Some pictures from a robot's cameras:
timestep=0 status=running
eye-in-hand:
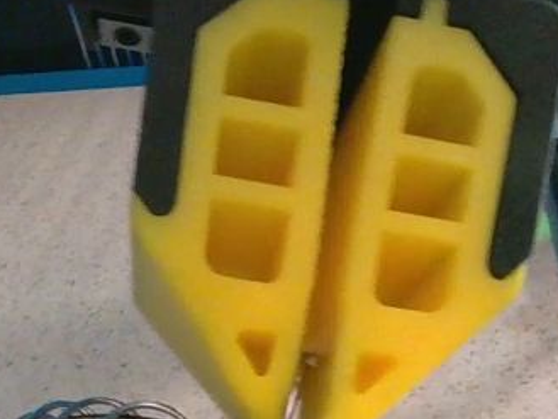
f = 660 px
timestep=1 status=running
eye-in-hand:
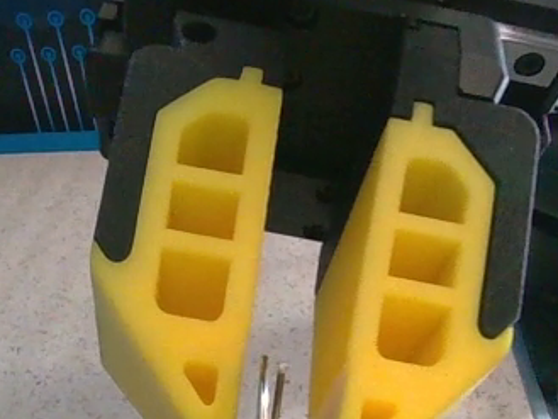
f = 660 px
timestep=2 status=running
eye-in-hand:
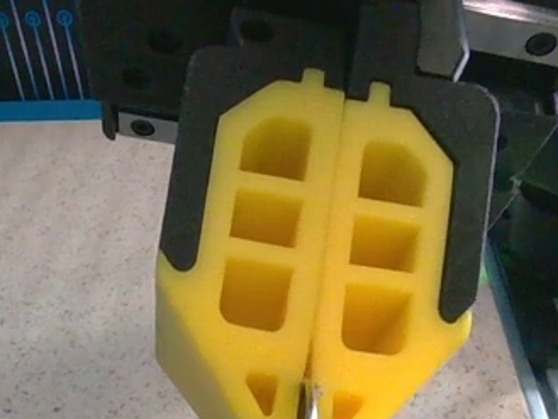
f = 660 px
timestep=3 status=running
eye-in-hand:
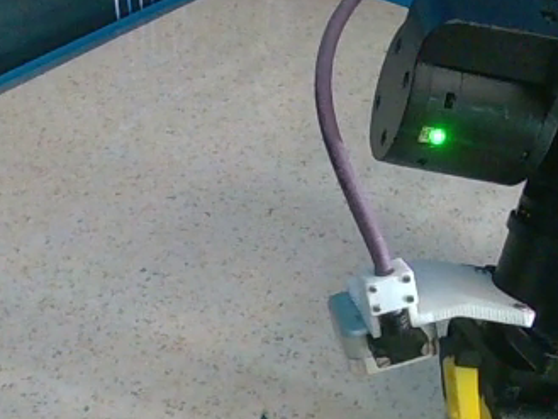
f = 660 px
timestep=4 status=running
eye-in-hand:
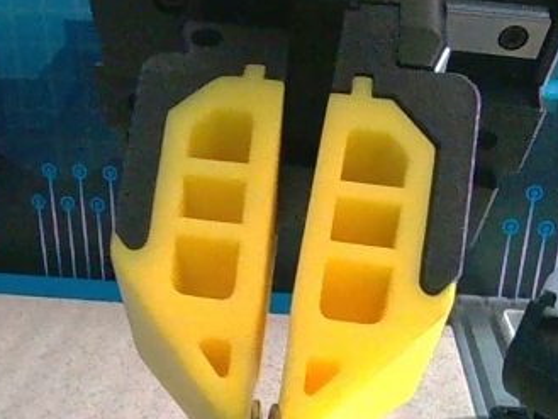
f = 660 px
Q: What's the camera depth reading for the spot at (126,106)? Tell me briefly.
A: Maybe 154 millimeters.
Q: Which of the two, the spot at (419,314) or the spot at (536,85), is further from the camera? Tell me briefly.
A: The spot at (536,85), by depth.
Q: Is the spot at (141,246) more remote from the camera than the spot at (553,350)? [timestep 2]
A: Yes
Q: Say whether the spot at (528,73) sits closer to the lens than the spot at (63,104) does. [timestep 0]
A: Yes
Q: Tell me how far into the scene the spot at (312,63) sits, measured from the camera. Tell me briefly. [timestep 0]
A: That's 90 millimeters.
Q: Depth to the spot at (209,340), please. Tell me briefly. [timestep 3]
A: Close to 400 millimeters.
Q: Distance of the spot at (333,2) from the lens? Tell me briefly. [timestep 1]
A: About 119 millimeters from the camera.
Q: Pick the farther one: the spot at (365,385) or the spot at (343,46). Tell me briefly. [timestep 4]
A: the spot at (343,46)
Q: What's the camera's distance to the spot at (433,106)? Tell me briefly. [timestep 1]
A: Somewhere near 115 millimeters.
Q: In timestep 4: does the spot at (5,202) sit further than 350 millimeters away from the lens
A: Yes
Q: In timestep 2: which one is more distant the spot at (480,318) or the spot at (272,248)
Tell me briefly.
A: The farther one is the spot at (480,318).
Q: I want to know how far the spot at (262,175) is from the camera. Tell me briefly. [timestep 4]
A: Roughly 110 millimeters from the viewpoint.
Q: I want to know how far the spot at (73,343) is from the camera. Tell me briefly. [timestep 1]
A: Maybe 478 millimeters.
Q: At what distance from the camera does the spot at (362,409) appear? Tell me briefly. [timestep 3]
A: Close to 371 millimeters.
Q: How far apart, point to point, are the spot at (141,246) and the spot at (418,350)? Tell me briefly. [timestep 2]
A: It comes to 454 millimeters.
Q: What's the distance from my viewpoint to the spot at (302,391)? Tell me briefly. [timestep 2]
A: It's about 97 millimeters away.
